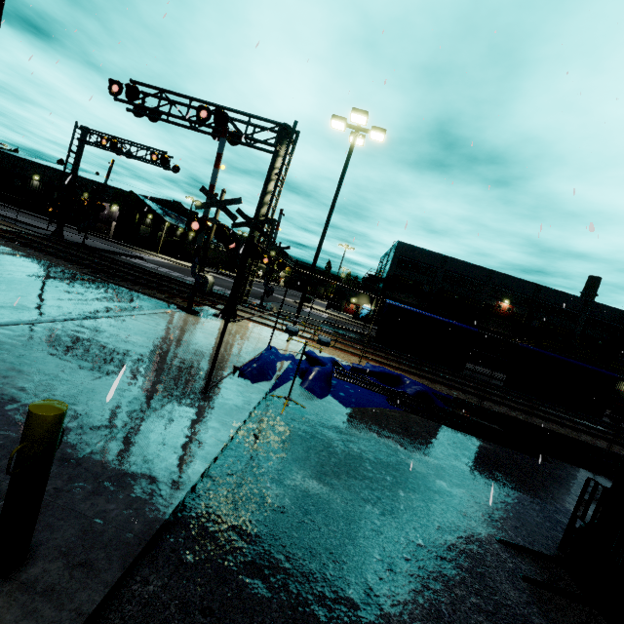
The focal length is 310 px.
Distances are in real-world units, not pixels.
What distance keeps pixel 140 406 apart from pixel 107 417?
57 cm

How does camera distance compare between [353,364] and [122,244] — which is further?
[122,244]

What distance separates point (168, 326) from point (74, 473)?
703 cm

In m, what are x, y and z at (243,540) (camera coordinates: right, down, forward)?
(-0.70, 2.34, 3.20)

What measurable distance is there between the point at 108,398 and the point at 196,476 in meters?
1.98

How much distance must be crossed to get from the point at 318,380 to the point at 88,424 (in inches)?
218

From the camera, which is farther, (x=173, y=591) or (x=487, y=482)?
(x=487, y=482)

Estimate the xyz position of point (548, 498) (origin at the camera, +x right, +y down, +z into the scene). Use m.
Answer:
(5.02, 3.96, 6.62)

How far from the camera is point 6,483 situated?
2.82 metres

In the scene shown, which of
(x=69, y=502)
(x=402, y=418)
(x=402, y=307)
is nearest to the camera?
(x=69, y=502)

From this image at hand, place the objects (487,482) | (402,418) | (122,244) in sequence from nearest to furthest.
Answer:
1. (487,482)
2. (402,418)
3. (122,244)

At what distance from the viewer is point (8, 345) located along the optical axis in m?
5.29

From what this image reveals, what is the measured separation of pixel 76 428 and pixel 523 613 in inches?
219

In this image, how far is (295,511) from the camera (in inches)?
152

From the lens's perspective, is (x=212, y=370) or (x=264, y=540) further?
(x=212, y=370)

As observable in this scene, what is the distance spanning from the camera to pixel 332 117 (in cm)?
1341

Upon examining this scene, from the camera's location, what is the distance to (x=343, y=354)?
15125 mm

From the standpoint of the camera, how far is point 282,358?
10.3m

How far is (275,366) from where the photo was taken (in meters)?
9.09

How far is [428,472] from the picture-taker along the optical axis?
237 inches

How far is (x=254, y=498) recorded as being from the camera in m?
3.84

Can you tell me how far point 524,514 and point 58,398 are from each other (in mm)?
7824

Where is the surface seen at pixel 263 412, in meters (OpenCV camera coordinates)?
(-0.97, 2.02, 6.26)
